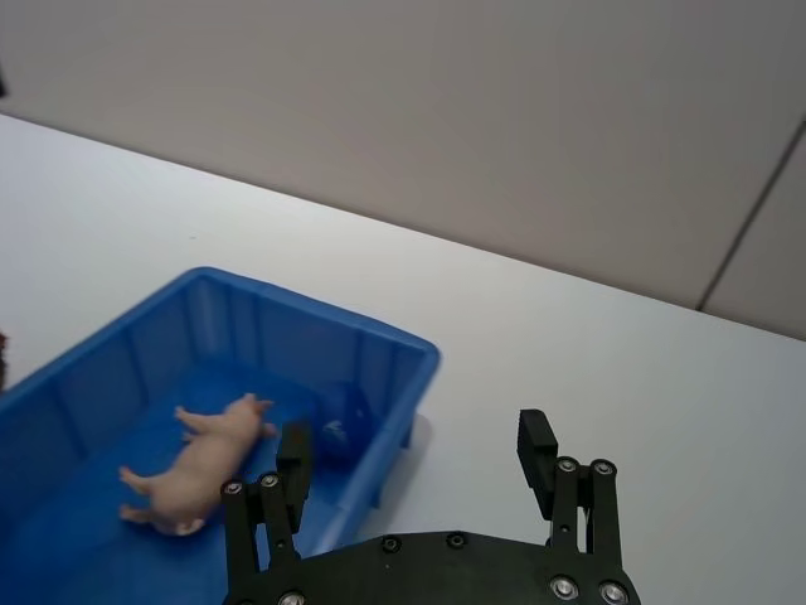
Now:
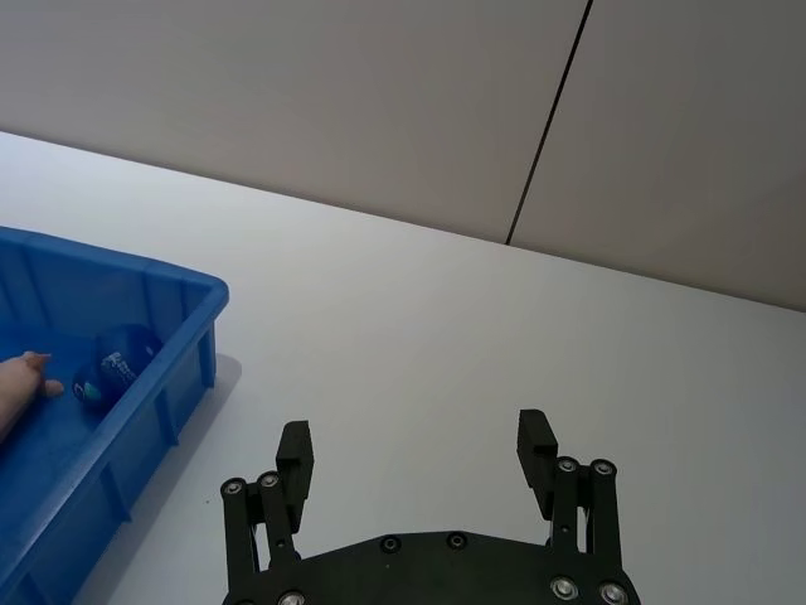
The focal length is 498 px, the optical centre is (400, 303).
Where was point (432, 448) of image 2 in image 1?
[640, 550]
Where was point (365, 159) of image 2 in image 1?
[549, 214]
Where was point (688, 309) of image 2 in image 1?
out of view
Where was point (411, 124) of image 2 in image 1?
[604, 180]
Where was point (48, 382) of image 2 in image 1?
[266, 425]
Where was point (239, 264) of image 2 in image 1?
[423, 315]
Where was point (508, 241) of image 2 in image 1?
[700, 307]
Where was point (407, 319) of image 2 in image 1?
[598, 391]
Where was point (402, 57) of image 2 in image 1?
[604, 113]
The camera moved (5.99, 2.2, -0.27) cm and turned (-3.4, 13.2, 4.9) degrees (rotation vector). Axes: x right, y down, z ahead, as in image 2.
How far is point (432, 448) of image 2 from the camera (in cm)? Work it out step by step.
In image 1: (640, 550)
Lens distortion: small
Without the rotation = (640, 550) rotated by (3.4, -13.2, -4.9) degrees = (523, 482)
Parallax in x = 523 - 432 = 91 px
Pixels from centre = 523 - 400 = 123 px
Depth = (focal length * move right - pixels from centre * move ahead) / parallax = (498 * 5.99 - 123 * (-0.27)) / 91 = (2983.02 - (-33.21)) / 91 = 3016.23 / 91 = 33.1 cm
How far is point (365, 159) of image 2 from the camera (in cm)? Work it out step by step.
In image 1: (549, 214)
Lens distortion: small
Without the rotation = (549, 214) rotated by (3.4, -13.2, -4.9) degrees = (422, 180)
Parallax in x = 422 - 365 = 57 px
Pixels from centre = 422 - 400 = 22 px
Depth = (focal length * move right - pixels from centre * move ahead) / parallax = (498 * 5.99 - 22 * (-0.27)) / 57 = (2983.02 - (-5.94)) / 57 = 2988.96 / 57 = 52.4 cm
